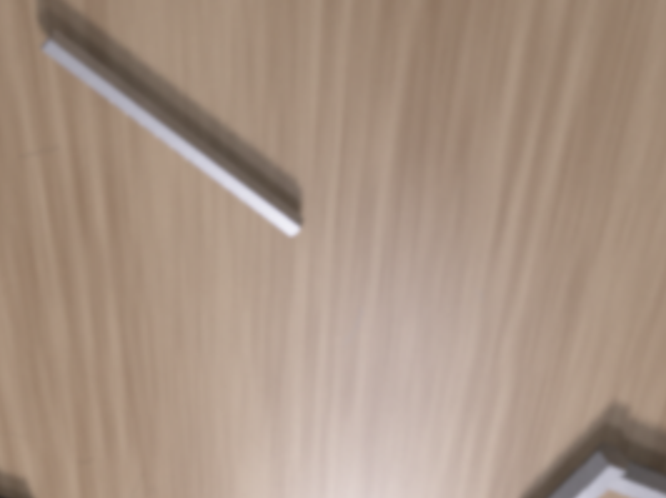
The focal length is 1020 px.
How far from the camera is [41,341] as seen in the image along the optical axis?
203 millimetres

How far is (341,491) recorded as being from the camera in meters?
0.230

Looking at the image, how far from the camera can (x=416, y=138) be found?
175 millimetres

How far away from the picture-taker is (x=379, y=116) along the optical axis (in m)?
0.173

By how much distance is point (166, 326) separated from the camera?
0.657 ft

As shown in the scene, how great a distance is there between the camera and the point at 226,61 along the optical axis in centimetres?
16.6

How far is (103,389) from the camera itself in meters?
0.211
